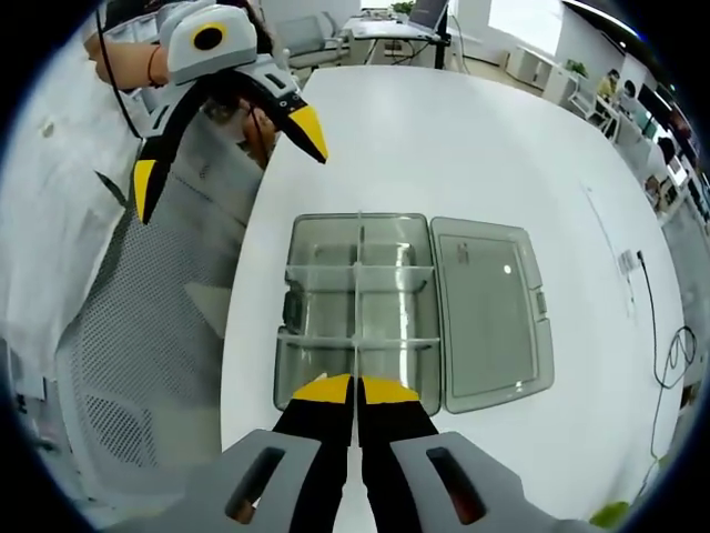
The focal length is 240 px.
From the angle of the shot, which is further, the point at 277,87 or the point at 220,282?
the point at 220,282

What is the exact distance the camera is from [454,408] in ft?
0.451

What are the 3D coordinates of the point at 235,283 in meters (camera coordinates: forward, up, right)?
(0.232, -0.014, -0.131)

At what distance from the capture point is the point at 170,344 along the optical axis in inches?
6.70

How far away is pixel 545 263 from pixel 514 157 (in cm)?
20.5

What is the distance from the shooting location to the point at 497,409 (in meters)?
0.163

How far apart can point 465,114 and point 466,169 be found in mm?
189

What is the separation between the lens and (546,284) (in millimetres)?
207

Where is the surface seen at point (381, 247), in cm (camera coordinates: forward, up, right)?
(23.6, 2.4, 2.5)

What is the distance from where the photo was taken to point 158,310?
16.7 centimetres

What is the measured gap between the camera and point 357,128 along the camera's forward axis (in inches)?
13.09

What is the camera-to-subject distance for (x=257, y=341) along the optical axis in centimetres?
20.5

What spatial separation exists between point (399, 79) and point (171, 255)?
1.982 ft

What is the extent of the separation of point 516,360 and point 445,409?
0.084 meters

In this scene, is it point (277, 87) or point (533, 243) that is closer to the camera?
point (277, 87)

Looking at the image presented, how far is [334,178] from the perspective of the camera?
284mm

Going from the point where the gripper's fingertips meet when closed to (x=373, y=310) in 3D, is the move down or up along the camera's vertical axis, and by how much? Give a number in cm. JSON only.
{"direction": "up", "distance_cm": 2.6}

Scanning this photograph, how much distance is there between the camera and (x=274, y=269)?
0.236 metres

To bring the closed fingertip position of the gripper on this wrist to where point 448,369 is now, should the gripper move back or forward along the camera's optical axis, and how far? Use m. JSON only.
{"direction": "forward", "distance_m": 0.026}

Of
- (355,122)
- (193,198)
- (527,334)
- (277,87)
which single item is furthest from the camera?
(355,122)

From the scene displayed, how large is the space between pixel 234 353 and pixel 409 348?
0.168 metres

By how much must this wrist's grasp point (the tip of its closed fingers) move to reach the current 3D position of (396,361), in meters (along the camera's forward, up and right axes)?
(0.065, -0.016, 0.031)

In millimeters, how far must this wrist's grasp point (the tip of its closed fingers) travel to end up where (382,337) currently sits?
77

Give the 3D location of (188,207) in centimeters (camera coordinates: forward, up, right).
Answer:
(21.3, 7.4, -19.3)

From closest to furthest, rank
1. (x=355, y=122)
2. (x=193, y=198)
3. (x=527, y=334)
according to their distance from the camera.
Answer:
(x=527, y=334)
(x=193, y=198)
(x=355, y=122)

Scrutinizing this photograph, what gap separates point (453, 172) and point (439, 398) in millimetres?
273

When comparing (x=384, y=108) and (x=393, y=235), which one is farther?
(x=384, y=108)
